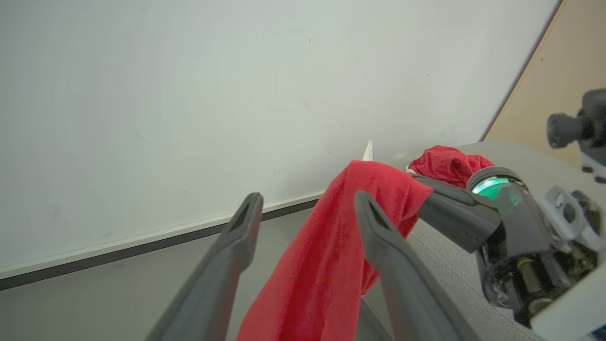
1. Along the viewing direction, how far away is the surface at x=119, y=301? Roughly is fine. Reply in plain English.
From where the picture was taken, the surface at x=119, y=301 is about 56 centimetres away.
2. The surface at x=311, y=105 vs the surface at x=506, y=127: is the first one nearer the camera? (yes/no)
Yes
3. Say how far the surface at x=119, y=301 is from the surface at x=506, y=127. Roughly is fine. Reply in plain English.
The estimated distance from the surface at x=506, y=127 to the surface at x=119, y=301 is 193 centimetres.
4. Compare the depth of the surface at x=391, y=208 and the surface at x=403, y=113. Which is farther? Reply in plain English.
Of the surface at x=391, y=208 and the surface at x=403, y=113, the camera is farther from the surface at x=403, y=113.
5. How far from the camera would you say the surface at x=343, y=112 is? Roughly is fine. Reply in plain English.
Relative to the camera, the surface at x=343, y=112 sits at a depth of 78 centimetres.
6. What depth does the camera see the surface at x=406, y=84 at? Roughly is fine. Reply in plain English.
The range from the camera to the surface at x=406, y=84 is 86 centimetres.
